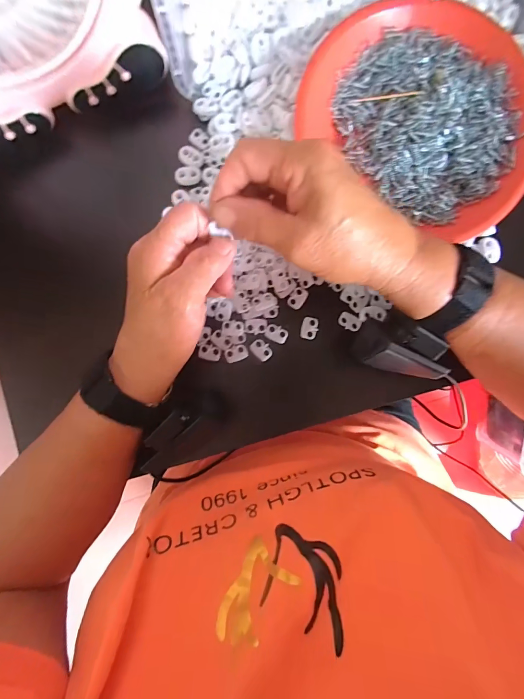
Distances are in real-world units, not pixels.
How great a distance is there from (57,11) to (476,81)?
32.2cm

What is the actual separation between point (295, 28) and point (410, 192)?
16.2cm

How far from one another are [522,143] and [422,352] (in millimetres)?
203

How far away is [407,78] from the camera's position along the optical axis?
29.4 centimetres

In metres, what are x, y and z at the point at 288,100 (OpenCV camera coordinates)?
(0.022, -0.209, 0.299)

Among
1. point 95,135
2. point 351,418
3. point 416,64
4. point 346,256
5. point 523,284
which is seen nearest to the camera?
point 346,256

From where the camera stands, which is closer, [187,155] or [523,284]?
[523,284]

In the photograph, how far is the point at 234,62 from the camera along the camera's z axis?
29.8 centimetres

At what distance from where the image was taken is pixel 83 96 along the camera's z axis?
0.974ft

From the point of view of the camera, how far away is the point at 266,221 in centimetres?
21.1

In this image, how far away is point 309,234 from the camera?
0.661ft

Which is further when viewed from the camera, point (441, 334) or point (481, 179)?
point (481, 179)

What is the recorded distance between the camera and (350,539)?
20.6 centimetres

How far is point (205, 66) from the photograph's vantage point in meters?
0.300

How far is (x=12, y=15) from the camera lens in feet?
0.772

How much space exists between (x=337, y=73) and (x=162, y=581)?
39.4 cm

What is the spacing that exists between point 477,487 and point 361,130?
592 mm

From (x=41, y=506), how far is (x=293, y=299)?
9.75 inches

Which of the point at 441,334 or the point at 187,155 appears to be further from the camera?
the point at 187,155

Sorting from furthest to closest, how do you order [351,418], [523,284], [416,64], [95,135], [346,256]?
[351,418] > [95,135] > [416,64] > [523,284] > [346,256]

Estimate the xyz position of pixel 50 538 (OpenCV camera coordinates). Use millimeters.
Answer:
(-157, 140, 263)

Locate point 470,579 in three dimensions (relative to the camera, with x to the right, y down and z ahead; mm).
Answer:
(105, 116, 179)

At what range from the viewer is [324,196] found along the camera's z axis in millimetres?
192
